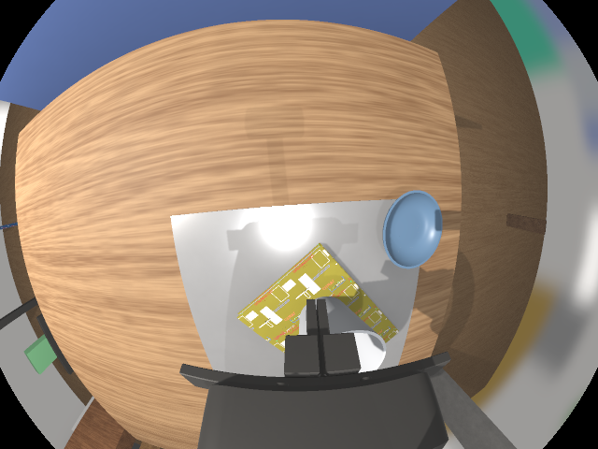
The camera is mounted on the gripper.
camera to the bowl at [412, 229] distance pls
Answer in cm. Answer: 24.4 cm
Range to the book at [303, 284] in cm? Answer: 23.0 cm
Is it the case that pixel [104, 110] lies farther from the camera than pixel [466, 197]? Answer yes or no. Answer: No
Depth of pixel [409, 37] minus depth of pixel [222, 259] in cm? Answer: 3.8 cm
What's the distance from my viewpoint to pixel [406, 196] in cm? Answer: 22.4 cm
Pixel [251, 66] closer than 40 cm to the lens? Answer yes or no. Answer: Yes
